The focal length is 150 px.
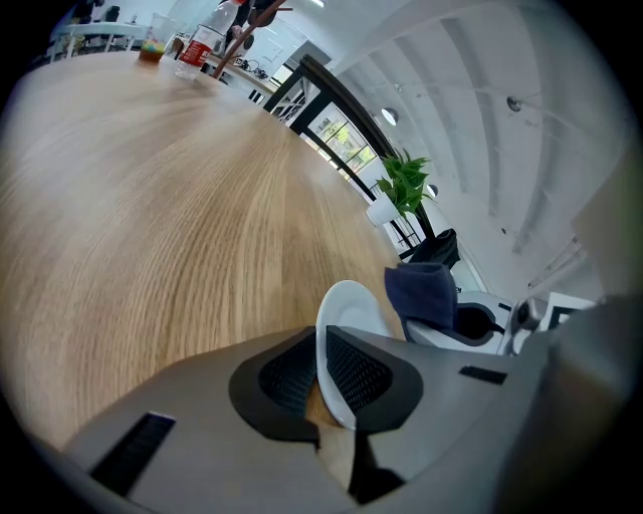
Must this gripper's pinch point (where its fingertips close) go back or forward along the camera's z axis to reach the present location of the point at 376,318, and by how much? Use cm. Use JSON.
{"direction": "forward", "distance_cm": 6.8}

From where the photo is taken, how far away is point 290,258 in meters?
0.138

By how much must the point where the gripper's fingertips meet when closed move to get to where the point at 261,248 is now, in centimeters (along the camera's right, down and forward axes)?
(-5.5, -5.8, 0.9)

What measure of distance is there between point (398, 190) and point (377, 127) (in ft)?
1.193

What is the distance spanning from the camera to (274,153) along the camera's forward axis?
232 millimetres

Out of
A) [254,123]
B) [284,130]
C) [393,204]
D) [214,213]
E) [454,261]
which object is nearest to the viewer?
[214,213]

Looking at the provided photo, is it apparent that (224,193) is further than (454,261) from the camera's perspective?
No

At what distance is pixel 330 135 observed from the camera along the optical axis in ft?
13.937

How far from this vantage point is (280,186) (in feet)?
0.622

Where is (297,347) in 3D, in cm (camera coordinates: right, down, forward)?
(-1.3, 5.5, 8.0)

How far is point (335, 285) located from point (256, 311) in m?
0.083

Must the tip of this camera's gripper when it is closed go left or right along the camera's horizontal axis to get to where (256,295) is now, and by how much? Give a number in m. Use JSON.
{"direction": "left", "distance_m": 0.050}

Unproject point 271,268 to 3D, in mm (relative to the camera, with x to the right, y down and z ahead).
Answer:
(-38, 11, 116)

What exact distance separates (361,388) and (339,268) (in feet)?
0.452

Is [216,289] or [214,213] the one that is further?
[214,213]

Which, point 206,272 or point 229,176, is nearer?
point 206,272

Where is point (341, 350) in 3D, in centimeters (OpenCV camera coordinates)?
(1.4, 6.2, 8.8)

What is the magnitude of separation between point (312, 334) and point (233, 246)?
0.084m

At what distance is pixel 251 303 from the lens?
0.296 feet

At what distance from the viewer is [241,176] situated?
142 millimetres

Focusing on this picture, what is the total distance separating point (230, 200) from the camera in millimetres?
117

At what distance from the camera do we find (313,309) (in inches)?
4.98

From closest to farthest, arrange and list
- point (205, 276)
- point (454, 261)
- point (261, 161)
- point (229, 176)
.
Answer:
1. point (205, 276)
2. point (229, 176)
3. point (261, 161)
4. point (454, 261)

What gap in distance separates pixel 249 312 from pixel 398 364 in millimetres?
85

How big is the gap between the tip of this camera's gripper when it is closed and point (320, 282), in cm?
4.9

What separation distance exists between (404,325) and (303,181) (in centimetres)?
27.0

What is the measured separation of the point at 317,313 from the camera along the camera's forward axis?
5.01 inches
